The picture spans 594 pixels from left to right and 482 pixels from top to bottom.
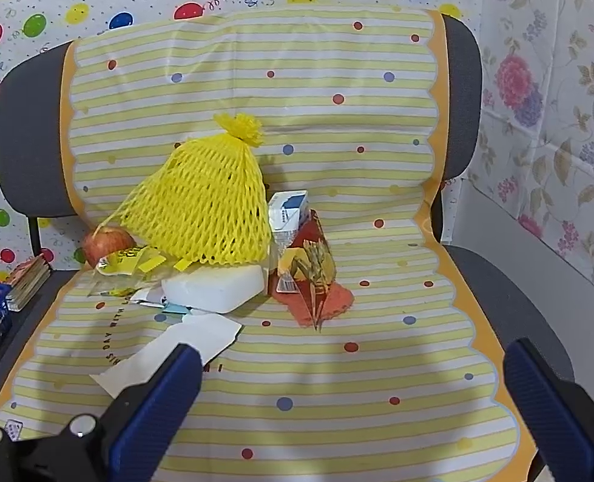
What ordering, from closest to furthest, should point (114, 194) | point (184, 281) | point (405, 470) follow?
point (405, 470) < point (184, 281) < point (114, 194)

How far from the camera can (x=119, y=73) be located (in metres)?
0.452

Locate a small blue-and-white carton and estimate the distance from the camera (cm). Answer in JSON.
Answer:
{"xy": [287, 211], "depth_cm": 39.1}

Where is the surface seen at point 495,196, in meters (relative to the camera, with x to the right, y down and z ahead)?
(0.426, -0.099, 0.724)

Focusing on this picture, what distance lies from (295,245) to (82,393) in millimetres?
282

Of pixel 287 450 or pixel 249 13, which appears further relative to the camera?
pixel 249 13

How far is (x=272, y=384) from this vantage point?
0.335m

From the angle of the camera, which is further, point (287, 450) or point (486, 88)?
point (486, 88)

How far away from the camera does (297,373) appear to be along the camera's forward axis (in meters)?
0.347

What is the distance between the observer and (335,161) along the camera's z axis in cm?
51.0

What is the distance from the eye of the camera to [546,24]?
46.7 cm

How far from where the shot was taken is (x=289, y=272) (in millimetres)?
343

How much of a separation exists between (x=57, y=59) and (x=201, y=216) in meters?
0.396

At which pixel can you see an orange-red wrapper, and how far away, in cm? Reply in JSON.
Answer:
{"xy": [312, 284], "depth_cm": 37.7}

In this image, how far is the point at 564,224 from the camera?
53.6 cm

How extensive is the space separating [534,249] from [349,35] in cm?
52.3

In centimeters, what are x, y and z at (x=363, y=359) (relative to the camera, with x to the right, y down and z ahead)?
(6.4, 12.0, 35.9)

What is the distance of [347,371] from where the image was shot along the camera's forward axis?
1.136ft

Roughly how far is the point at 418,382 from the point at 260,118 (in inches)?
14.64
